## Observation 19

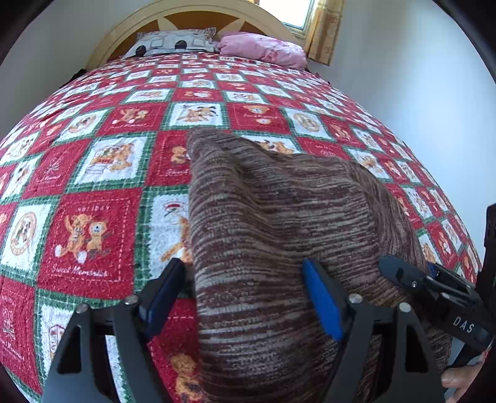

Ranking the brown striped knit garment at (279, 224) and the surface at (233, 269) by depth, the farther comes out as the brown striped knit garment at (279, 224).
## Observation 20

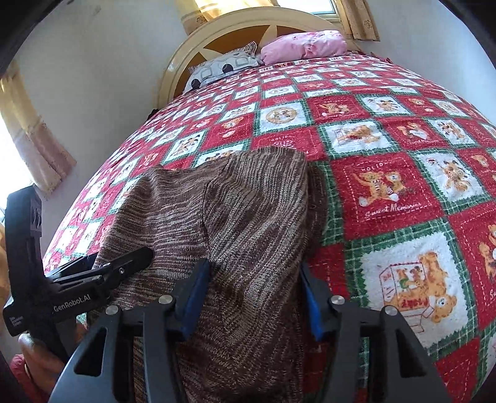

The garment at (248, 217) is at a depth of 12.0 cm.
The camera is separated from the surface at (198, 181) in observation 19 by 11.2 cm.
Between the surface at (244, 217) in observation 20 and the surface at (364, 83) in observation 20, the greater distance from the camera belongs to the surface at (364, 83) in observation 20.
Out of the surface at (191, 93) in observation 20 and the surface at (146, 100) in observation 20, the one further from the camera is the surface at (146, 100) in observation 20.
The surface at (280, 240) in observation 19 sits 11.1 cm from the camera.
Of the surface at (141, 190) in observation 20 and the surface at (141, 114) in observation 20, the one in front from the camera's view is the surface at (141, 190) in observation 20.
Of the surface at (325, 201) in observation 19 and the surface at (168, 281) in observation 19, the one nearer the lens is the surface at (168, 281) in observation 19.
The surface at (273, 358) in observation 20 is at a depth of 6.7 cm.
